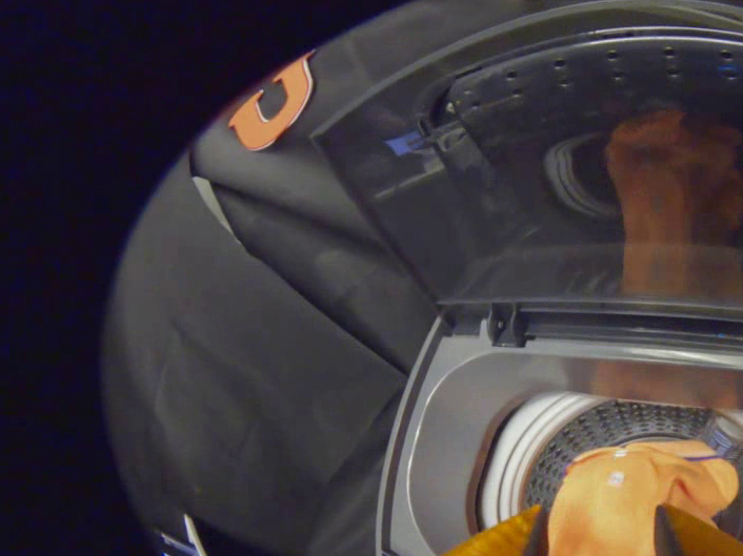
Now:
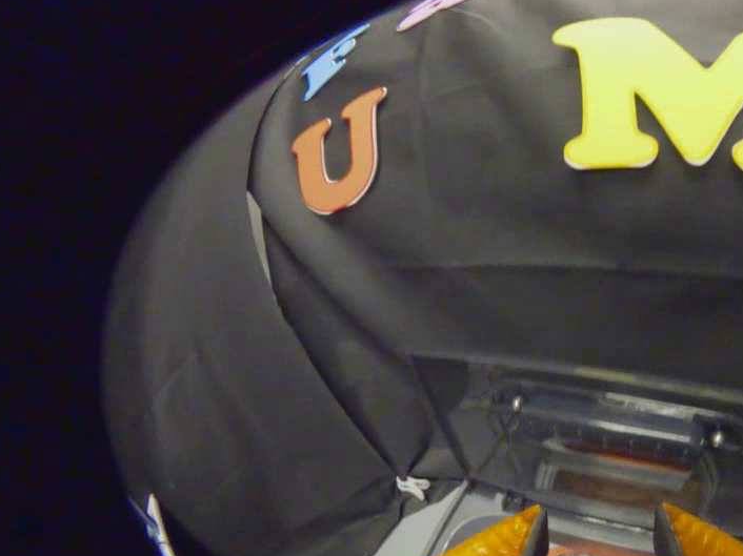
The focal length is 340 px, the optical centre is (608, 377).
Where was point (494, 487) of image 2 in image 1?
[479, 306]
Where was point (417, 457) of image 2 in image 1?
hidden
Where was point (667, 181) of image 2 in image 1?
out of view
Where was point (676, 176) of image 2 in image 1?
out of view
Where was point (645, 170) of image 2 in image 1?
out of view
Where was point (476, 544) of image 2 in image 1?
on the gripper
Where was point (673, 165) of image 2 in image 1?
out of view
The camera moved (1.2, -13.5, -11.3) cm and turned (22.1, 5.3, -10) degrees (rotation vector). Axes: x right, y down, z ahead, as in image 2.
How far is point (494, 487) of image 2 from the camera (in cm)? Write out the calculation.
Same point in image 1: (479, 306)
Lens distortion: too large to triangulate
Estimated depth ≈ 36.5 cm
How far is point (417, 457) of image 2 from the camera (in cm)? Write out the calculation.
Same point in image 1: hidden, so can't triangulate
Estimated depth ≈ 98.3 cm
